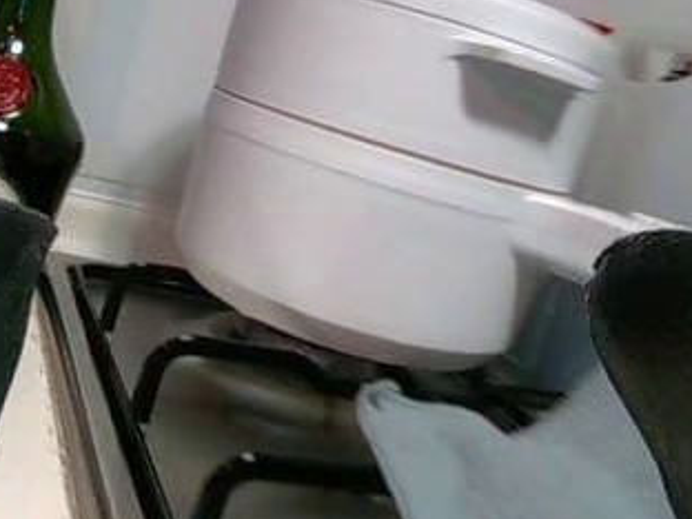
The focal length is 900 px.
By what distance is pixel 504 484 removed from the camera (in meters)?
0.32

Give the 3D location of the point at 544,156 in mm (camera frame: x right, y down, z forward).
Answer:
(89, -48, 415)

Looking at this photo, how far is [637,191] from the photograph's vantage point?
1.834 feet

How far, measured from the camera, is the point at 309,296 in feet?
1.33

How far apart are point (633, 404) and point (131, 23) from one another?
0.54 meters

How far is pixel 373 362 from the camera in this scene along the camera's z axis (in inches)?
16.87

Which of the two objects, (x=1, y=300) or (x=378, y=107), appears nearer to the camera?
(x=1, y=300)

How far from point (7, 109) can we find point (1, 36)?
0.04 meters

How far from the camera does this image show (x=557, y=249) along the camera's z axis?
415 mm

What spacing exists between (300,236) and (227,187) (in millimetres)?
48

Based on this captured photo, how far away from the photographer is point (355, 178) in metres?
0.39

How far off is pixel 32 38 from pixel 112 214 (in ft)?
0.55

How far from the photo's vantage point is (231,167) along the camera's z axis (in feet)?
1.39

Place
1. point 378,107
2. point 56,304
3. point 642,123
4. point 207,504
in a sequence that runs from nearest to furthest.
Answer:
point 207,504
point 378,107
point 56,304
point 642,123

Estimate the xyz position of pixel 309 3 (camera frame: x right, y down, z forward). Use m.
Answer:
(-0.017, -0.117, 0.399)

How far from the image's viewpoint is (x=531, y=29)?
15.35 inches

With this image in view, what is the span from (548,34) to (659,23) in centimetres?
42.3

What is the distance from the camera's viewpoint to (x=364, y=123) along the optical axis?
15.42 inches

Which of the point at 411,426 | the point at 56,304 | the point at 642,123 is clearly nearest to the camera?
the point at 411,426

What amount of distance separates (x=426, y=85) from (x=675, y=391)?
1.016 feet

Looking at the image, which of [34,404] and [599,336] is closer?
[599,336]

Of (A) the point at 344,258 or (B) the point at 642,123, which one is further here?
(B) the point at 642,123

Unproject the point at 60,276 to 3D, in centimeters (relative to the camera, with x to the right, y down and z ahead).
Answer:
(-16.6, 1.0, 51.0)
